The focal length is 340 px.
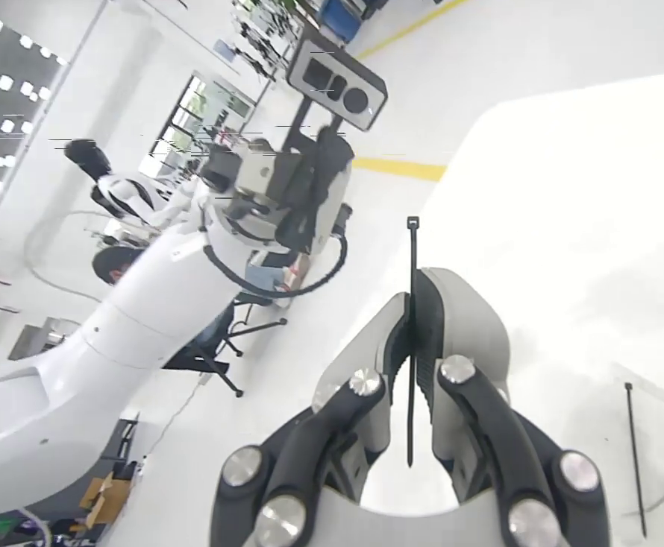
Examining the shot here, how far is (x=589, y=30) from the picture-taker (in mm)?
1283

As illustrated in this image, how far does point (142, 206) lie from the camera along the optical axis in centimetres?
271.5

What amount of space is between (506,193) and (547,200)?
6.8 cm

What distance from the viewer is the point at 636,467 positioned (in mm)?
180

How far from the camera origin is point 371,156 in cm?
273.3

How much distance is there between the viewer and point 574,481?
0.05 meters

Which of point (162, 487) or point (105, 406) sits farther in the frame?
point (162, 487)

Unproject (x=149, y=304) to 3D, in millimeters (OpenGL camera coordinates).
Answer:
(-158, -30, -350)

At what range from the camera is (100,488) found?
4325mm

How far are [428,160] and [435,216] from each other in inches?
63.48

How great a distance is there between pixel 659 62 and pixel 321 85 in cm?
145.0

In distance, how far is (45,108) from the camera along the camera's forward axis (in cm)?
591.5

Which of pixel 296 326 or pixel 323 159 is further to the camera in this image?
pixel 296 326

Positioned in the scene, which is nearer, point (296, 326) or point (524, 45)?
point (524, 45)

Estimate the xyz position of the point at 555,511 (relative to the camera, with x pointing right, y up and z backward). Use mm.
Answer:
(43, -46, -53)

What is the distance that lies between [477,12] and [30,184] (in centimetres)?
650.0

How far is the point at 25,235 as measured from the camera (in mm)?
6194
